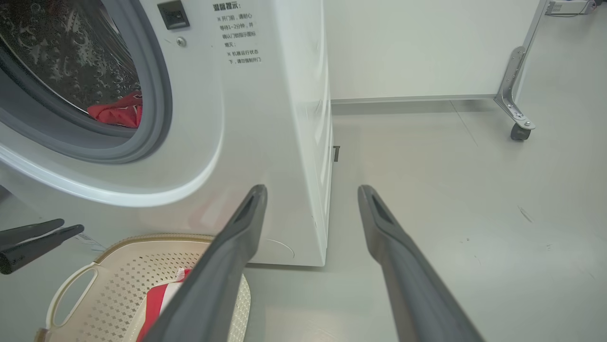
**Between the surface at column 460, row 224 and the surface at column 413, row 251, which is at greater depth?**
surface at column 460, row 224

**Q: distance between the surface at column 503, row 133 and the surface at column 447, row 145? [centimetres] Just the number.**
19.4

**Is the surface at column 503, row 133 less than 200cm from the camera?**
yes

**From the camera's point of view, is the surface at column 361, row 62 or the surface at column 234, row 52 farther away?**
surface at column 361, row 62

